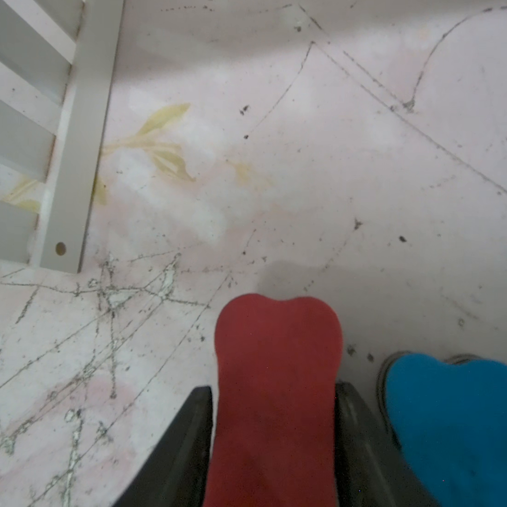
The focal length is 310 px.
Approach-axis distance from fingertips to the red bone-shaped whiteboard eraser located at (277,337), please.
0.3in
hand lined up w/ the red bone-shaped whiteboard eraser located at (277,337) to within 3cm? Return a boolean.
True
